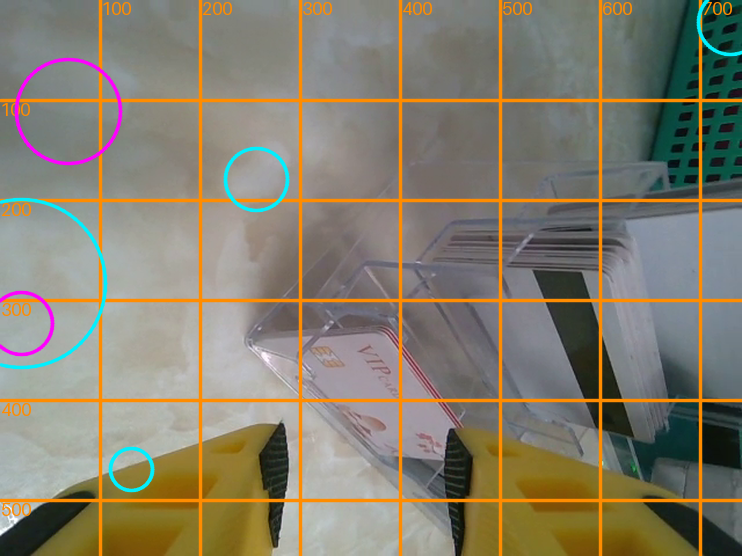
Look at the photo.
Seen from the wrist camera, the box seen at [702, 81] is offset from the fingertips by 22.2 centimetres to the right.
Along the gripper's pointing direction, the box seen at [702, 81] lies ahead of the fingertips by 26.0 centimetres.
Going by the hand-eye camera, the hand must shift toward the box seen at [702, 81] up.
